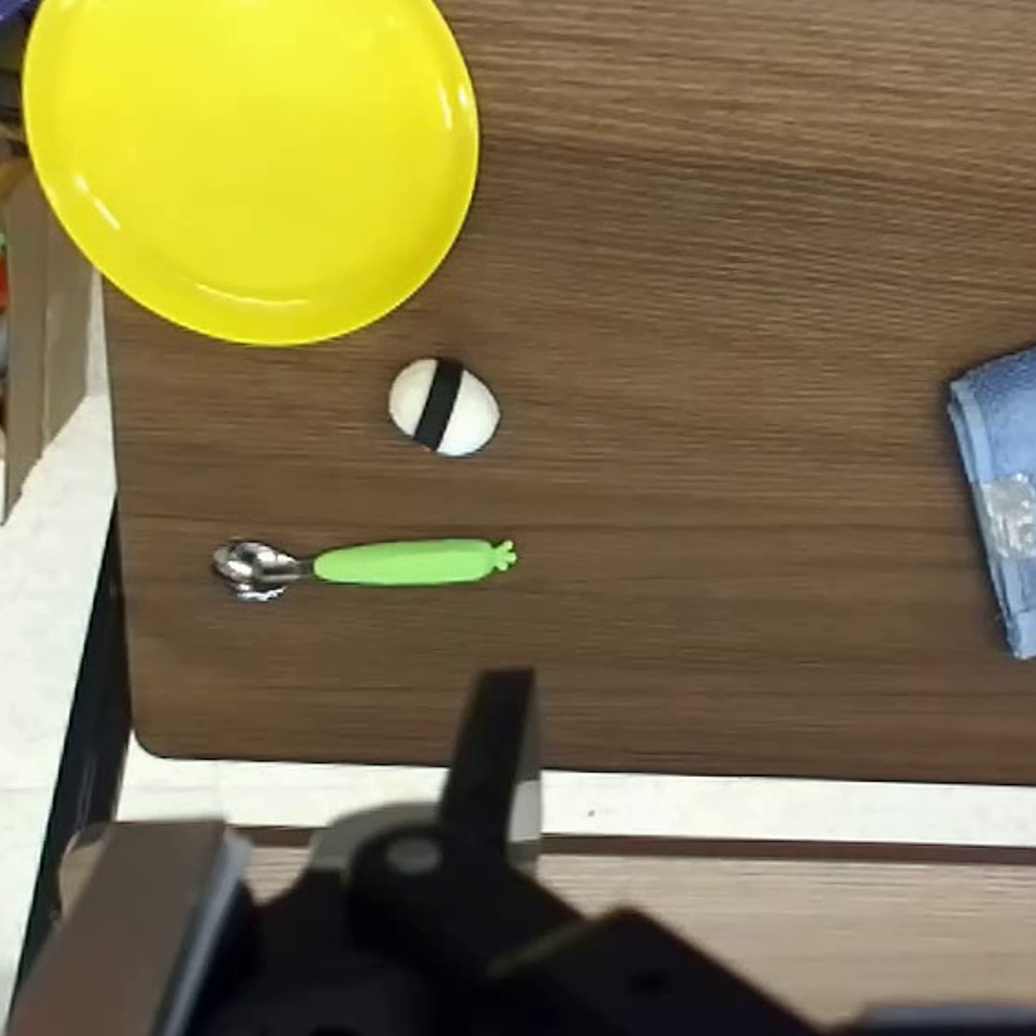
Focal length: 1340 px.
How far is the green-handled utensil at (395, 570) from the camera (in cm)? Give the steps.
Physical size ≈ 14.0 cm
Opposite edges: (214, 570), (501, 570)
Size in pixels = 501 − 214 = 287 px
Distance = focal length × physical size ÷ size in pixels = 1340 × 14.0 ÷ 287 = 65.4 cm
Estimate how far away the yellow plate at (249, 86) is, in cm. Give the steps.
Physical size ≈ 17.7 cm
Opposite edges: (26, 121), (475, 121)
Size in pixels = 475 − 26 = 449 px
Distance = focal length × physical size ÷ size in pixels = 1340 × 17.7 ÷ 449 = 52.8 cm
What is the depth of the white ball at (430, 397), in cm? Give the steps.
Physical size ≈ 4.9 cm
Opposite edges: (400, 371), (485, 443)
Size in pixels = √((485 − 400)² + (443 − 371)²) = 111 px
Distance = focal length × physical size ÷ size in pixels = 1340 × 4.9 ÷ 111 = 59.2 cm
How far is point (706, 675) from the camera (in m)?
0.715
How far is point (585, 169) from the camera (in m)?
0.581
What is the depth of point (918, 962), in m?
0.698
